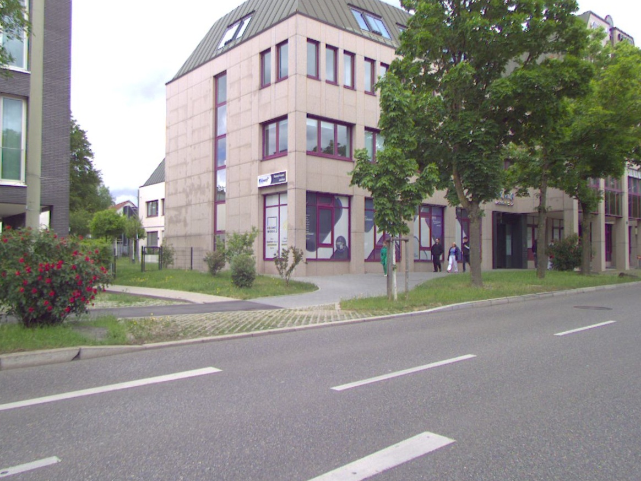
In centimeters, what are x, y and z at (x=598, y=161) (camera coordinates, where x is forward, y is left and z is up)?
(2730, -1260, 351)

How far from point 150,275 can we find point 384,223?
12531mm

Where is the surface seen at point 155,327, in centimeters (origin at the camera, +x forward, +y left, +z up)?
(924, 288, -146)

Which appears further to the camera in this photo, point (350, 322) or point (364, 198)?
point (364, 198)

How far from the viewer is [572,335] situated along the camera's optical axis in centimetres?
997

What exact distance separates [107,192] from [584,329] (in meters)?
68.8

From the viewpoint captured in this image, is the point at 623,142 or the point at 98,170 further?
the point at 98,170

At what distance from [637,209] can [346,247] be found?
81.2 feet

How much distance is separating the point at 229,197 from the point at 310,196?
15.9 ft

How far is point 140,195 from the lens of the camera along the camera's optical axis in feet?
195

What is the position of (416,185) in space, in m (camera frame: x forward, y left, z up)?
(15.29, -2.53, 1.43)

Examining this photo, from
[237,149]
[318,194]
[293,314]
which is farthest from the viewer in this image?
[237,149]

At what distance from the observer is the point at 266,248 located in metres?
25.6

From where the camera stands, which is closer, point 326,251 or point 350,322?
point 350,322

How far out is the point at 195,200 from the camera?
1168 inches

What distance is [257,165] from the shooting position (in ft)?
83.8

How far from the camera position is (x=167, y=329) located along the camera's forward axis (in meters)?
8.87

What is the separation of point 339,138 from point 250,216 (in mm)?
6794

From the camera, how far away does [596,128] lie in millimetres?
22954

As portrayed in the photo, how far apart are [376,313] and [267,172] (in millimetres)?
14281

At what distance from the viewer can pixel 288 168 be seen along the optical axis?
23939 millimetres

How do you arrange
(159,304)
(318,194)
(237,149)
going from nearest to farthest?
(159,304) → (318,194) → (237,149)

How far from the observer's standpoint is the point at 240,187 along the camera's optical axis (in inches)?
1043
